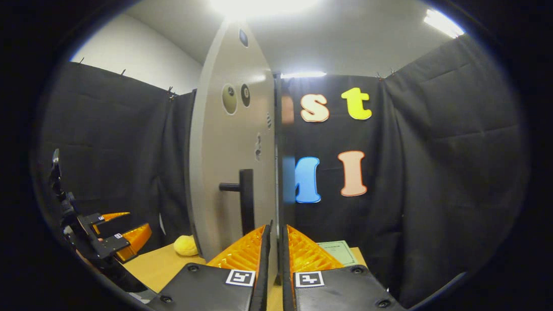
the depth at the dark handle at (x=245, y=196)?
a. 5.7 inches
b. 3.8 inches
a
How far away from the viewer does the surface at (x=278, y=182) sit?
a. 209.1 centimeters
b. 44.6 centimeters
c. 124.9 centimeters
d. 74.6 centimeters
b
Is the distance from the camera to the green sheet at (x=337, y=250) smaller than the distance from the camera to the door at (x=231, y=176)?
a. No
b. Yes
a
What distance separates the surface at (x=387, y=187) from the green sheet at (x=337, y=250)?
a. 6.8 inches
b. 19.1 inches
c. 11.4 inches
b
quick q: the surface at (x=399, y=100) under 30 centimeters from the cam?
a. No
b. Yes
a
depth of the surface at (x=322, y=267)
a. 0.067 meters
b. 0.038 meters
a
